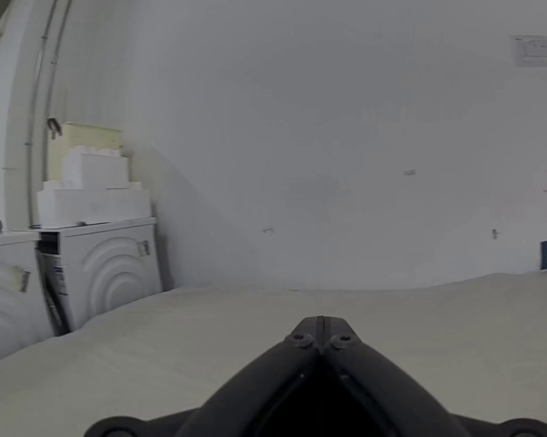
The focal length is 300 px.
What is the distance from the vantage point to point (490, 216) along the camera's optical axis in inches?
38.36

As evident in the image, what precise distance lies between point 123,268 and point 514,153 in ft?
5.770

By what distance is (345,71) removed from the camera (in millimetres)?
1153

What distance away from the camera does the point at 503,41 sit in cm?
85.5

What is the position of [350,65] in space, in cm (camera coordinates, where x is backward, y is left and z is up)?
(-114.1, -32.2, 66.7)

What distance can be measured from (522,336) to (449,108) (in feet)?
2.991

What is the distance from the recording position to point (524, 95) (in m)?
0.856

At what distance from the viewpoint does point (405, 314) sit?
819mm

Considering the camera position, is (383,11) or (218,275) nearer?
(383,11)

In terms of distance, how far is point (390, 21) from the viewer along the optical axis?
1048mm

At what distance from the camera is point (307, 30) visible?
1.199 m

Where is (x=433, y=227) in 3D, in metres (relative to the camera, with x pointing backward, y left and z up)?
(-1.073, -0.636, -0.047)

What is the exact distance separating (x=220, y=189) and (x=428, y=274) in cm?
103.1

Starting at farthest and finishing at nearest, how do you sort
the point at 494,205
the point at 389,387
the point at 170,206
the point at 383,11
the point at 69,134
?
1. the point at 170,206
2. the point at 69,134
3. the point at 383,11
4. the point at 494,205
5. the point at 389,387

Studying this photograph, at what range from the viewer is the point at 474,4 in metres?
0.878

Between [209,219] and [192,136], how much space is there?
1.448ft

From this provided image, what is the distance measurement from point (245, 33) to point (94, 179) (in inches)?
39.83

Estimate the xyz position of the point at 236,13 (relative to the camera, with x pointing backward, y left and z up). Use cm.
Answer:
(-133.5, 23.9, 108.5)

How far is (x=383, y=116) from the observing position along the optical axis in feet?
3.646

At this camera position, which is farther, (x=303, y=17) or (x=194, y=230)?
(x=194, y=230)

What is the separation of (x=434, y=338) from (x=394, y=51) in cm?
112.4

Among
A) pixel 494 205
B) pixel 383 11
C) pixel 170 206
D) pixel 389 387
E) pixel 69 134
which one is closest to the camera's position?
pixel 389 387
